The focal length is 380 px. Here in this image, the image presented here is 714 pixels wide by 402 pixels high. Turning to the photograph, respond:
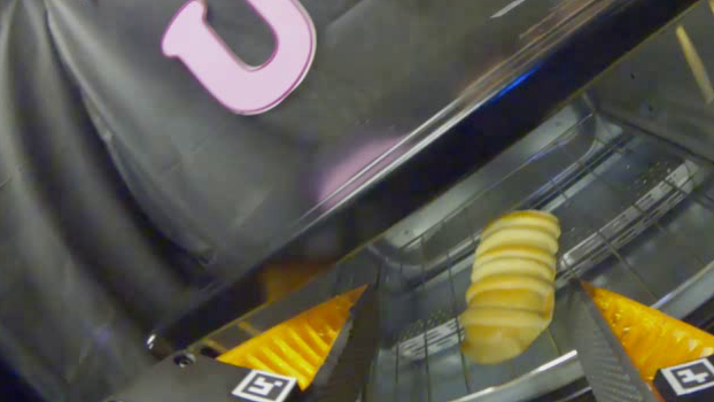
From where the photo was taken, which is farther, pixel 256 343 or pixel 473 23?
pixel 473 23

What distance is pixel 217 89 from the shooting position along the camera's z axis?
2.180 ft

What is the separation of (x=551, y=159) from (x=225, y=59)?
593mm

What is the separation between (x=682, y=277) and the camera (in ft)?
0.483

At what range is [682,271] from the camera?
0.150 m

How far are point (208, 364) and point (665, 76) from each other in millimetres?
236

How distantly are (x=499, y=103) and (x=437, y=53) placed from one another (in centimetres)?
51.7

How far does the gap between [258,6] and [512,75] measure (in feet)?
2.062

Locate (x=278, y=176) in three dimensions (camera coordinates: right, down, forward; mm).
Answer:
(-156, -50, 731)

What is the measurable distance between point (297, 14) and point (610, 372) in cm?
64.2

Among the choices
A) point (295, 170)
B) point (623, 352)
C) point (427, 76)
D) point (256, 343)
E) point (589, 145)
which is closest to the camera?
point (623, 352)

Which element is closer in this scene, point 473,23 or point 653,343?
point 653,343

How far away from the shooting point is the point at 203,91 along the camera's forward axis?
676 mm

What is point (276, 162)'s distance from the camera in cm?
71.5

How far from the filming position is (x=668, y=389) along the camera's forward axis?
0.053 metres

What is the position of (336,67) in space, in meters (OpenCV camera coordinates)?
(-0.042, -0.245, 0.582)

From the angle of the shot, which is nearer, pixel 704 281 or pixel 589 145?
pixel 704 281

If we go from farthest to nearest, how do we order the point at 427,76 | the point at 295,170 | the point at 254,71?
1. the point at 295,170
2. the point at 254,71
3. the point at 427,76

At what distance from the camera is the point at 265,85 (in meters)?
0.634

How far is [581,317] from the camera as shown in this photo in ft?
0.378

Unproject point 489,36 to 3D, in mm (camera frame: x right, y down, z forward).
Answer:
(191, -287, 492)

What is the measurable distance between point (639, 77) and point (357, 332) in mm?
212

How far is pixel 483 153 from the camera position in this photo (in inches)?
3.27
